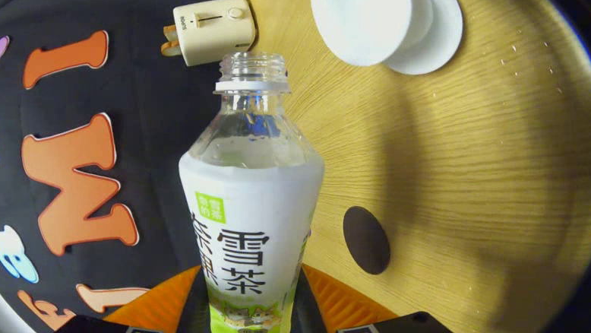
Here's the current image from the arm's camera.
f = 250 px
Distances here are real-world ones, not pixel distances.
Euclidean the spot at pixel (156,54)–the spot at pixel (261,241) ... 62.3 centimeters
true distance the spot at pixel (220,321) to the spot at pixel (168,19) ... 73.0 centimeters
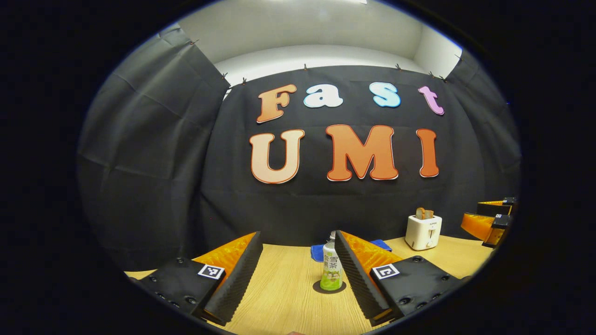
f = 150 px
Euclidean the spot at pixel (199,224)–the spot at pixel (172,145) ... 52.8 centimeters
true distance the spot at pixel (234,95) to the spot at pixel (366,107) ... 101.2 centimeters
